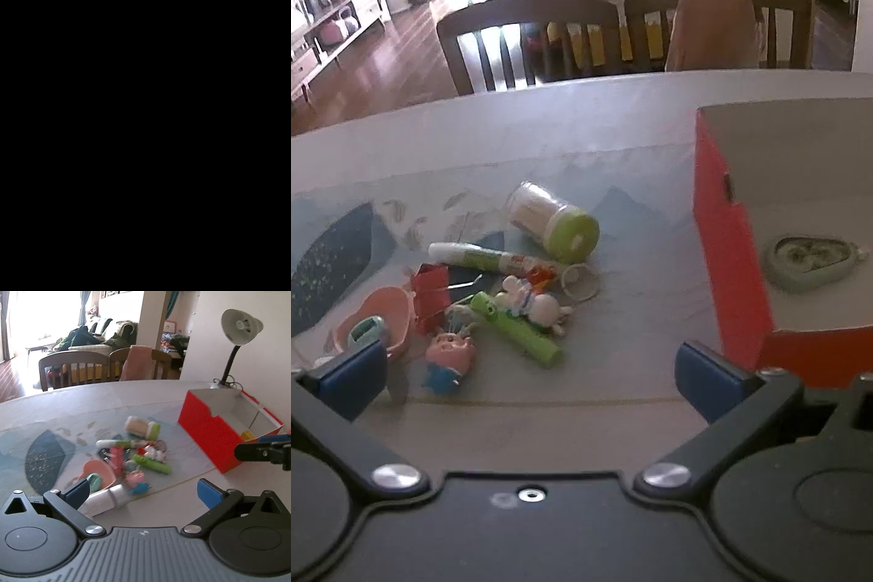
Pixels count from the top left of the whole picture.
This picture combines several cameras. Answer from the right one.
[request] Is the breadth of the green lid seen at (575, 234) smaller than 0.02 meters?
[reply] No.
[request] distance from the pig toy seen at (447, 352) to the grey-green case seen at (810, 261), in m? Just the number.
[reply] 0.27
